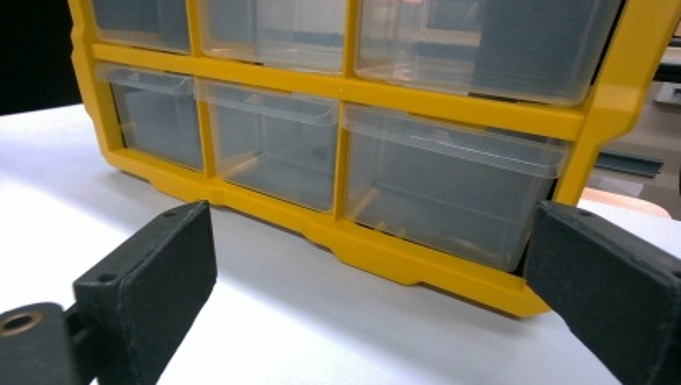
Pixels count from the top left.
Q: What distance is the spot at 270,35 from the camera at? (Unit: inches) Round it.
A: 9 in
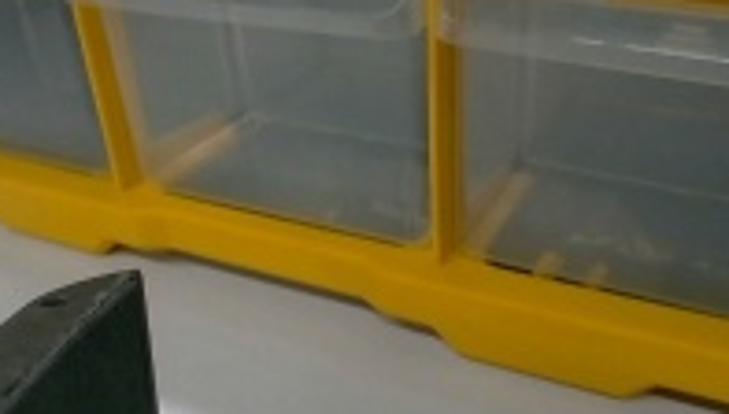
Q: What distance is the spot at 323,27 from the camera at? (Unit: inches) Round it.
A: 8 in
